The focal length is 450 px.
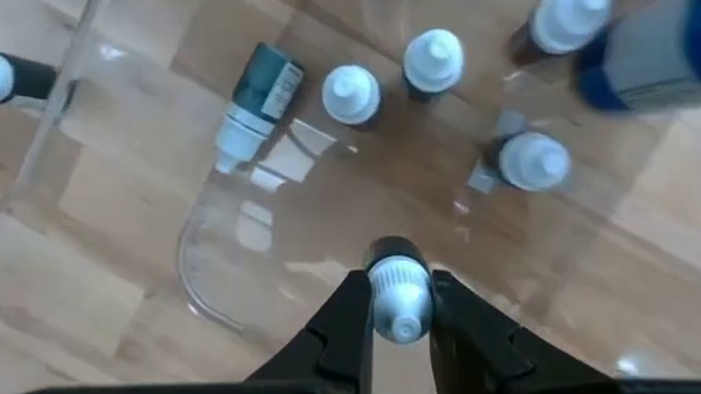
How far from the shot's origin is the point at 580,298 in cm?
17.7

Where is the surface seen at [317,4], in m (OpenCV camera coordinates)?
(-0.013, -0.074, 0.174)

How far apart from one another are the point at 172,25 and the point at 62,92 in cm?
5.4

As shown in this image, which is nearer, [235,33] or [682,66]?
[682,66]

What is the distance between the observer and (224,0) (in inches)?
6.96

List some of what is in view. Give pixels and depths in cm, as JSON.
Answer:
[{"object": "tiny white-capped food coloring bottle", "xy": [397, 298], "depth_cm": 9.4}]

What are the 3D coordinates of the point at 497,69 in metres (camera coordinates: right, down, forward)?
(0.057, -0.049, 0.171)

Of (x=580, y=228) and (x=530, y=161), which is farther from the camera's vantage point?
(x=580, y=228)

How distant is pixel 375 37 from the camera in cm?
17.4

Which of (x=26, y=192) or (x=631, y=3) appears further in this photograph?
(x=26, y=192)

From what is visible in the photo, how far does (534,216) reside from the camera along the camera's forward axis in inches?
6.89

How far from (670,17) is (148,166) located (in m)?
0.183

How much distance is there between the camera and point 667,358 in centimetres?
17.6

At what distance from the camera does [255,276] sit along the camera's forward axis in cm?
18.6

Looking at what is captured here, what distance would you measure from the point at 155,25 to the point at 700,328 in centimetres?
25.1

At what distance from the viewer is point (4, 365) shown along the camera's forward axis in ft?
0.652

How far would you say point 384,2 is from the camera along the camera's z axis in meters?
0.172
